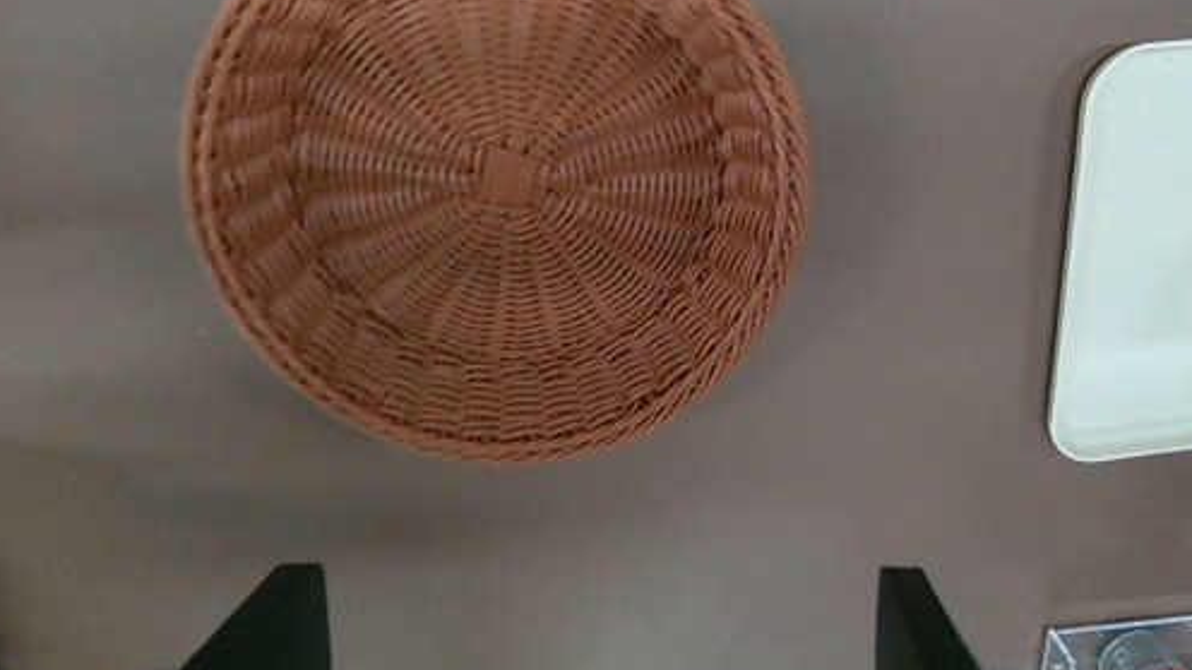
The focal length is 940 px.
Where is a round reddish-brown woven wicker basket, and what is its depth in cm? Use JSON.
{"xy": [493, 138], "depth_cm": 47.1}
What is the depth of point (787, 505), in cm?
59.7
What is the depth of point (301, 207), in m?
0.48
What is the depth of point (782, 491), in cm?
59.3
